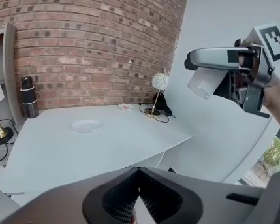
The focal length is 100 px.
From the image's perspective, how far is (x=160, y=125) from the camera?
2.384 ft

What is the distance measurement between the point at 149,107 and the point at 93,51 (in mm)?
712

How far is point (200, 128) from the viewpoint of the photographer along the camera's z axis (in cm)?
87.3

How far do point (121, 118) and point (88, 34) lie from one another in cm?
63.3

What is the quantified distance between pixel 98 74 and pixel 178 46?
929 millimetres

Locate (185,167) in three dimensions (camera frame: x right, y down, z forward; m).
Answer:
(0.534, 0.644, 0.991)

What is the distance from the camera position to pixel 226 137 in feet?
2.223

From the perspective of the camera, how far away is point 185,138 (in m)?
0.636

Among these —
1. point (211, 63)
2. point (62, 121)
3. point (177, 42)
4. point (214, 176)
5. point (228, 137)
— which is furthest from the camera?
point (177, 42)

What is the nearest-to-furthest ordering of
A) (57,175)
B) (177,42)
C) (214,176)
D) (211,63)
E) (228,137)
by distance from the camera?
(211,63), (57,175), (228,137), (214,176), (177,42)

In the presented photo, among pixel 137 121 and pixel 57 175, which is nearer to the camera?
pixel 57 175

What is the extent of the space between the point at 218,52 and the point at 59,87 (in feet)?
2.699

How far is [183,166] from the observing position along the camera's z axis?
39.93 inches

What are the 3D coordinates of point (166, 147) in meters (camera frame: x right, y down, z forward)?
(0.146, 0.194, 0.513)

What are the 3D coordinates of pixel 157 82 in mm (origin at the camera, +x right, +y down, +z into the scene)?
(120, -209, 684)

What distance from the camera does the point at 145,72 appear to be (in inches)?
36.90

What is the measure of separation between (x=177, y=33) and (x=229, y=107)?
92.7 centimetres

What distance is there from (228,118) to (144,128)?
0.722 metres

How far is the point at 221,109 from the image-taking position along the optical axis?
0.716 meters

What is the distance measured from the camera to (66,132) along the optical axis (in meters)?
0.429

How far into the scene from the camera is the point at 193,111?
3.036ft

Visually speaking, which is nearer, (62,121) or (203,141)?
(62,121)

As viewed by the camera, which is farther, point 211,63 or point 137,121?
point 137,121
